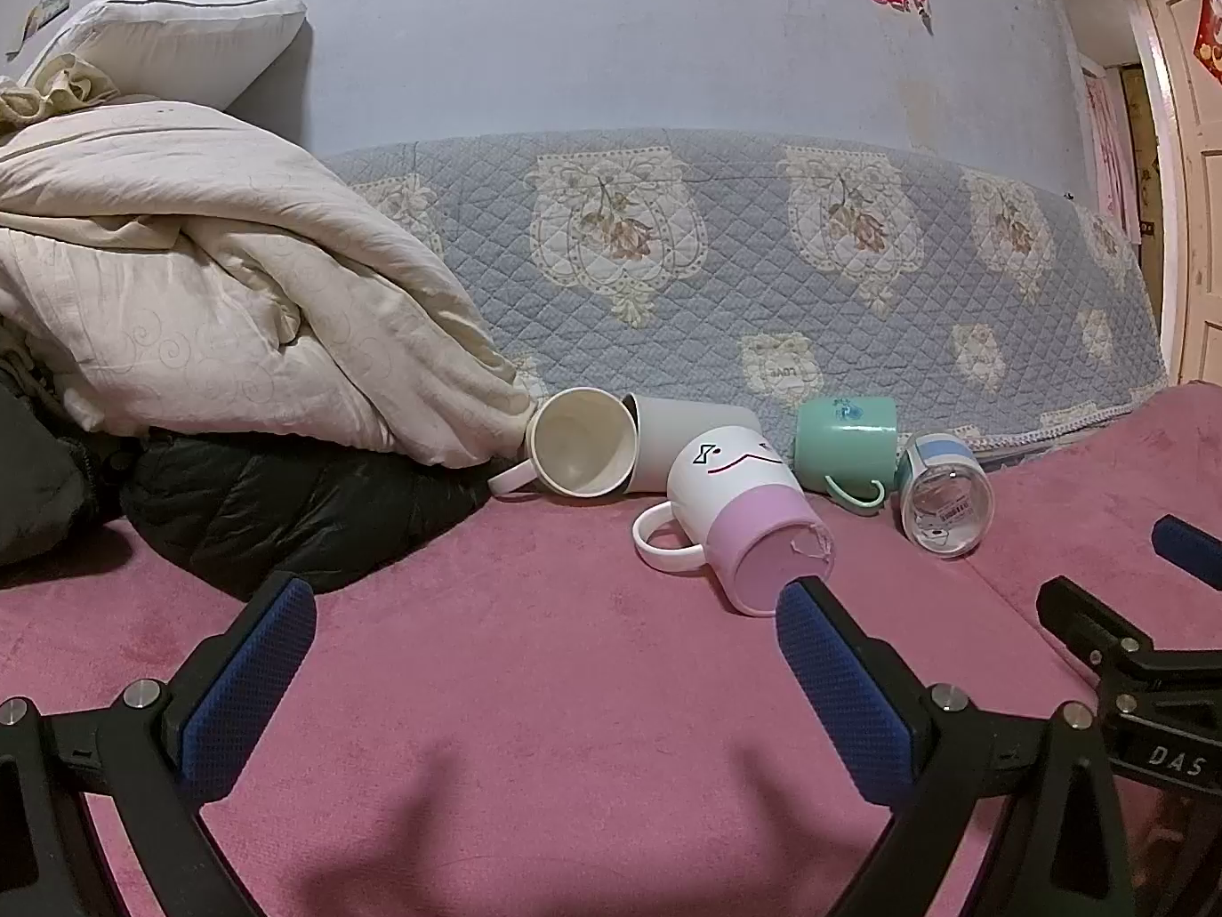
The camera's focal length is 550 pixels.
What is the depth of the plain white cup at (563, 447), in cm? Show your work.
True span ≈ 7.8 cm
Endpoints: (562, 493), (566, 389)
Apparent span = √((566 − 562)² + (493 − 389)²) = 104 px
Depth = focal length × true span / apparent span = 550 × 7.8 / 104 = 41.2 cm
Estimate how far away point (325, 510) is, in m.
0.300
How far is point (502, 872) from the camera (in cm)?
12.3
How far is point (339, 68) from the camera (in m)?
0.602
